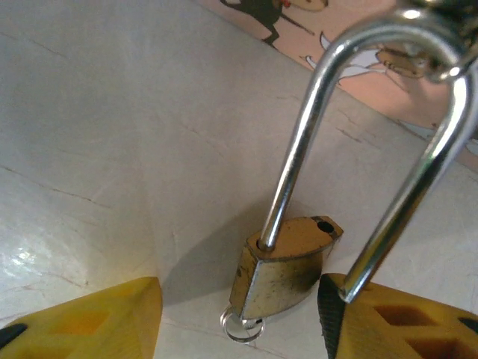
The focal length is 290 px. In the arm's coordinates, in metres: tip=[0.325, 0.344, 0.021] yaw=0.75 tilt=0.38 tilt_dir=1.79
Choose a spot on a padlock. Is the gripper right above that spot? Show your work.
Padlock: at (287, 273)
Spot straight below the gripper: (240, 291)
Gap right in the image ≈ 0.011 m
Gap up in the image ≈ 0.010 m
Image right, in the arm's axes = (cos(yaw), sin(yaw)) = (cos(0.75), sin(0.75)) = (0.732, 0.682)
Image up, in the arm's axes = (-sin(yaw), cos(yaw)) = (-0.682, 0.732)
Move = gap right · image right + gap up · image up = 0.011 · (0.732, 0.682) + 0.010 · (-0.682, 0.732) = (0.001, 0.015) m
Target = tip + move = (0.325, 0.344) + (0.001, 0.015) = (0.326, 0.359) m
Length of the move = √(0.001² + 0.015²) = 0.015 m
Lined up (within 0.02 m)? 0.015 < 0.02, so yes
